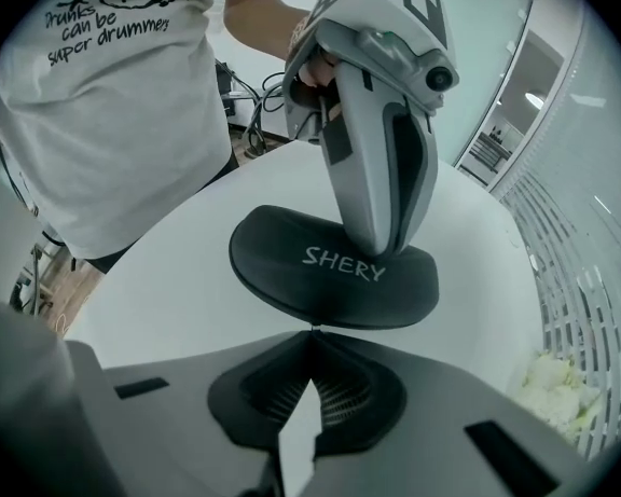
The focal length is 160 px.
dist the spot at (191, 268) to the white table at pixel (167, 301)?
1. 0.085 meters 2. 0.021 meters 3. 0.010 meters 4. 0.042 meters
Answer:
4
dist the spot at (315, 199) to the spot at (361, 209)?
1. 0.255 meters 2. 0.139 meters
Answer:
2
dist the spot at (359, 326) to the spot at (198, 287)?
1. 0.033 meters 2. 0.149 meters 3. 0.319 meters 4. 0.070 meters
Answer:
2
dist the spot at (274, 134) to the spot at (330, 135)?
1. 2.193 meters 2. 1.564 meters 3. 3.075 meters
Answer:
1
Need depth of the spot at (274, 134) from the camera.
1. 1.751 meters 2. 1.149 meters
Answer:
1
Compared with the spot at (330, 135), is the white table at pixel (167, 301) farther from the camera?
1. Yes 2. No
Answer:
1
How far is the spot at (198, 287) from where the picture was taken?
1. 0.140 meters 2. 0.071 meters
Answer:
1
